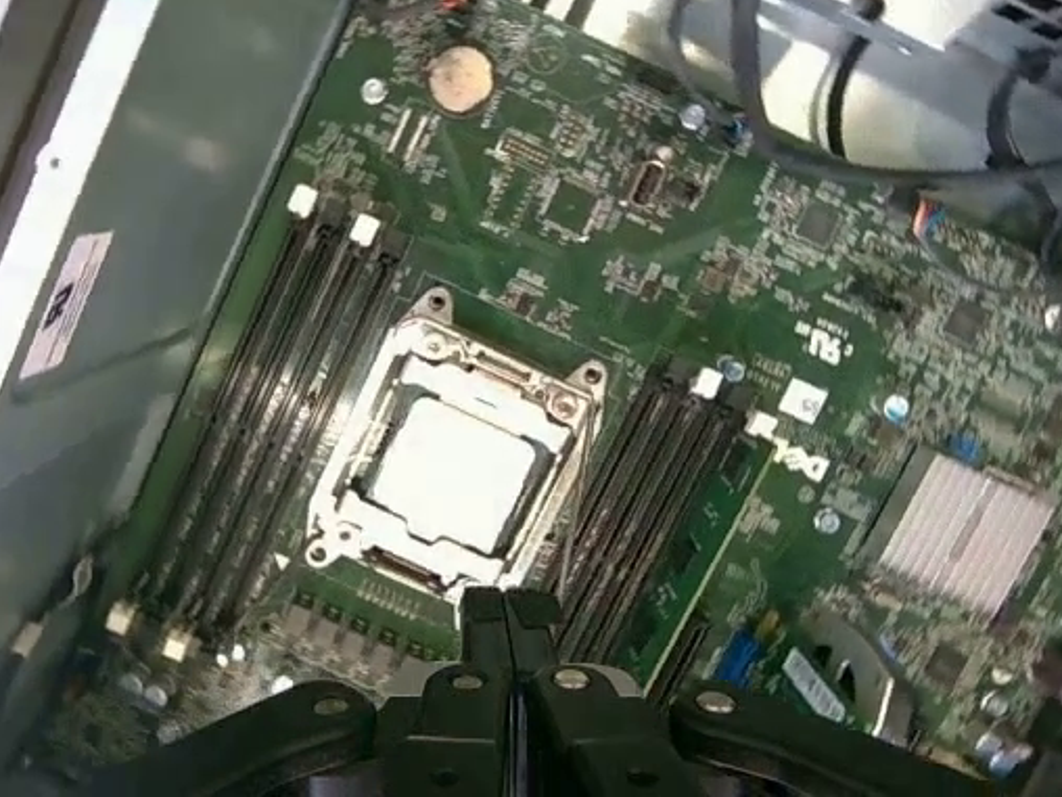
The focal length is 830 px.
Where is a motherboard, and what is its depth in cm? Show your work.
Position in the image: (540, 337)
Edges: (207, 346), (1038, 707)
Apparent span = √((1038 - 207)² + (707 - 346)²) = 906 px
Actual span ≈ 31.1 cm
Depth = focal length · actual span / apparent span = 830 · 31.1 / 906 = 28.5 cm
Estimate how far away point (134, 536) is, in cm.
28.2
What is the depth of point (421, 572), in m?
0.278
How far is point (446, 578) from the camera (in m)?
0.280
